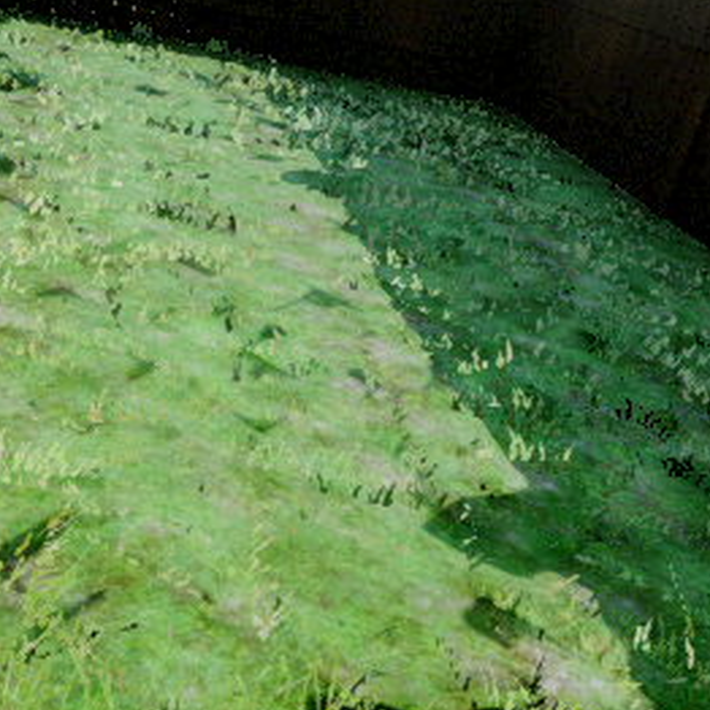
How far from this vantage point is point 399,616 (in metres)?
2.84

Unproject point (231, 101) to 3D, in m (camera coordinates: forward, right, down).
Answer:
(7.73, -1.15, -2.37)

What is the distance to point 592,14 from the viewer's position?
9075 millimetres

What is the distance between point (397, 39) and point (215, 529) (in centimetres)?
843

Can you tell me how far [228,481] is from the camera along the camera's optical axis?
3.16 metres

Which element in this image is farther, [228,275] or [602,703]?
[228,275]

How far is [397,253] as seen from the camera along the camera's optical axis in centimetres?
530

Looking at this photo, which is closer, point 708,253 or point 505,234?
point 505,234

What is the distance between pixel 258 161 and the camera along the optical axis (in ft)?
20.9

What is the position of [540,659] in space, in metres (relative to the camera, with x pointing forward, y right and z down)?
(2.85, 0.55, 0.87)

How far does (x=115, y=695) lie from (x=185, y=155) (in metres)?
4.38

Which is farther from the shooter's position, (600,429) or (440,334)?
(440,334)

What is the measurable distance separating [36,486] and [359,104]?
653 cm

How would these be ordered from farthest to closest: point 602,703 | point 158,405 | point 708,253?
point 708,253 > point 158,405 > point 602,703

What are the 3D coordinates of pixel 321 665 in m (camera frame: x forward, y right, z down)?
(2.61, -0.10, 0.82)

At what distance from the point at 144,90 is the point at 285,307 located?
3.88 meters

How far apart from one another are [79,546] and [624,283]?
438 cm

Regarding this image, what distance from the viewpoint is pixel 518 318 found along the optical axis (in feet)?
16.5

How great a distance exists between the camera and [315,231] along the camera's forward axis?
541 centimetres

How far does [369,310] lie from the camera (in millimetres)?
4626

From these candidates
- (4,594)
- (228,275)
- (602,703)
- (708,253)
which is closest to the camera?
(4,594)

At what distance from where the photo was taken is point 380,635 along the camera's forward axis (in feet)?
9.04

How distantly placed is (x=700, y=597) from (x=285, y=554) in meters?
1.50
